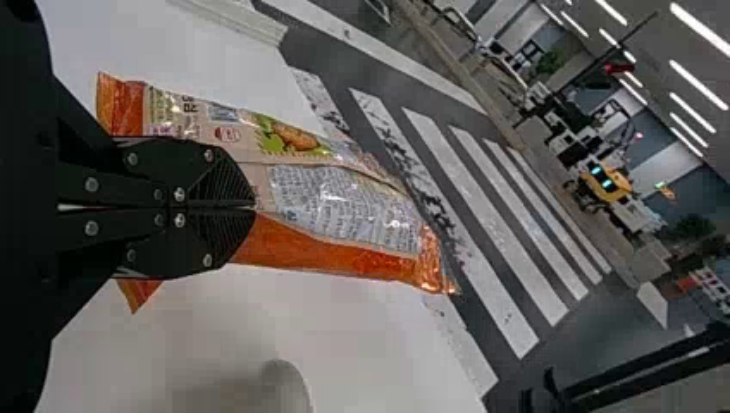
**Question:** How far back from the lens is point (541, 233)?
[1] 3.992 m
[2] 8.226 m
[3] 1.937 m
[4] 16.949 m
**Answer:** [1]

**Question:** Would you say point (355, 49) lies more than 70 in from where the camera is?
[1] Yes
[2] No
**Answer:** [1]

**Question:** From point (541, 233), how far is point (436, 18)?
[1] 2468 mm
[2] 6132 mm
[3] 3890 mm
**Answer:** [2]

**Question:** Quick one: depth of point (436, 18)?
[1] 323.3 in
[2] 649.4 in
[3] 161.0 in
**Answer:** [1]

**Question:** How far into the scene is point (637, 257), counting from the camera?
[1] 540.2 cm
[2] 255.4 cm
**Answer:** [1]

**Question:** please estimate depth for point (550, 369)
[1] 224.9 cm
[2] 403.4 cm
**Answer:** [1]

